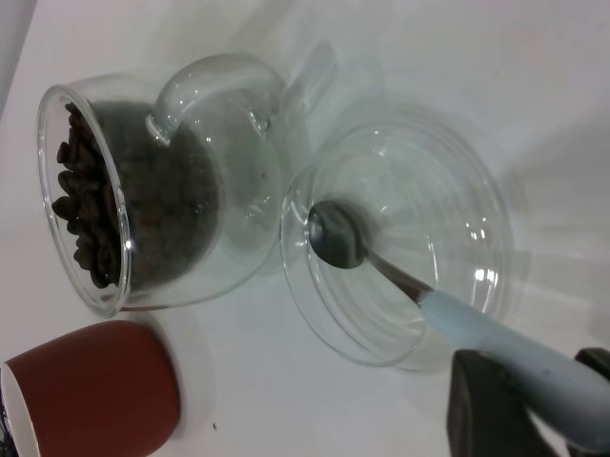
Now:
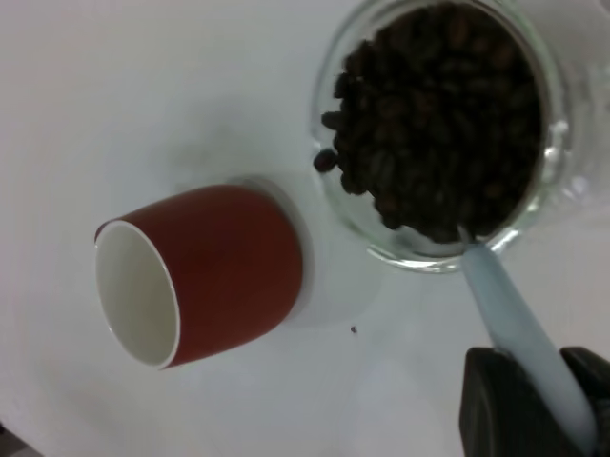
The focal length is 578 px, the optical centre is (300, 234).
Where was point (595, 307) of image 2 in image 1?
[315, 342]
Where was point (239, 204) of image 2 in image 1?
[106, 329]
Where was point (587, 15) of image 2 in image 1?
[236, 115]
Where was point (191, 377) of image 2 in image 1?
out of view
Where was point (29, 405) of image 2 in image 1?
out of view
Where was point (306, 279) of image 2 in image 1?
[179, 386]
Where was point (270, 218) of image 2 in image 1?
[133, 336]
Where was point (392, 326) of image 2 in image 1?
[230, 409]
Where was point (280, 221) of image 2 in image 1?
[145, 337]
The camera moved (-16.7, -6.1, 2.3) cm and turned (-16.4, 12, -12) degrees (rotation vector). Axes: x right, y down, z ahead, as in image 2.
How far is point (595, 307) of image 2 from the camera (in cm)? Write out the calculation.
Same point in image 1: (315, 342)
Lens distortion: small
Corrected for the turn = (315, 342) rotated by (16.4, -12, 12) degrees = (188, 164)
Shift in x = 188 − 595 = -407 px
Pixels from centre = 188 − 300 = -112 px
Depth = (focal length × move right − pixels from centre × move ahead) / shift = (578 × (-16.7) − (-112) × 2.3) / (-407) = (-9652.6 − (-257.6)) / (-407) = -9395 / (-407) = 23.1 cm
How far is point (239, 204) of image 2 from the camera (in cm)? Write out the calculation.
Same point in image 1: (106, 329)
Lens distortion: small
Corrected for the turn = (106, 329) rotated by (16.4, -12, 12) degrees = (-42, 103)
Shift in x = -42 − 239 = -281 px
Pixels from centre = -42 − 300 = -342 px
Depth = (focal length × move right − pixels from centre × move ahead) / shift = (578 × (-16.7) − (-342) × 2.3) / (-281) = (-9652.6 − (-786.6)) / (-281) = -8866 / (-281) = 31.6 cm
